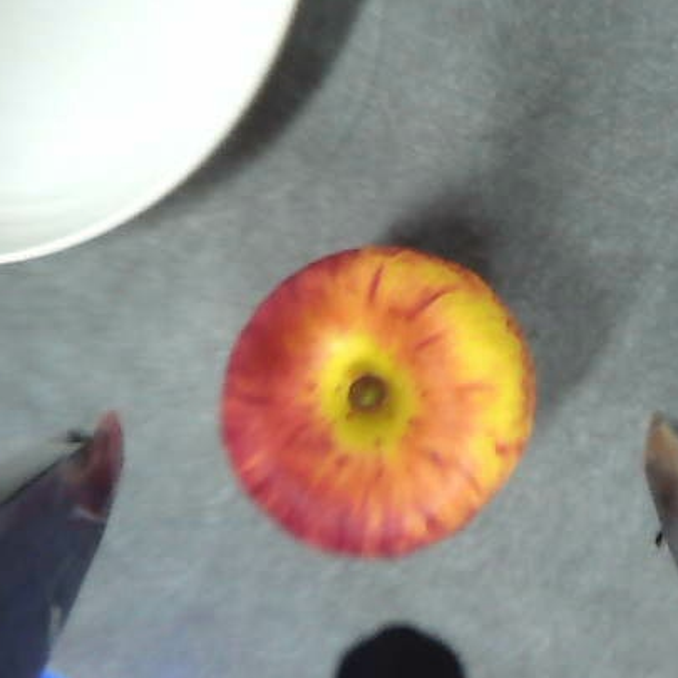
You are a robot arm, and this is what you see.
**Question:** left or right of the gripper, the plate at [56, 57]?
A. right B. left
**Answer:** B. left

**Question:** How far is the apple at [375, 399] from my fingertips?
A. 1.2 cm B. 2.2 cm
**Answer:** B. 2.2 cm

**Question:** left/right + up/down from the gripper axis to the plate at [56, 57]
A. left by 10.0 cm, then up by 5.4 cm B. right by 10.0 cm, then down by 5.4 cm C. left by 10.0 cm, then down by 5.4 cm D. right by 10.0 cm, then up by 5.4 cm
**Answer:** A. left by 10.0 cm, then up by 5.4 cm

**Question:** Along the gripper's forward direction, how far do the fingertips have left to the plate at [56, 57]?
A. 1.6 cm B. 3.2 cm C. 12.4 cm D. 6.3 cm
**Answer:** C. 12.4 cm

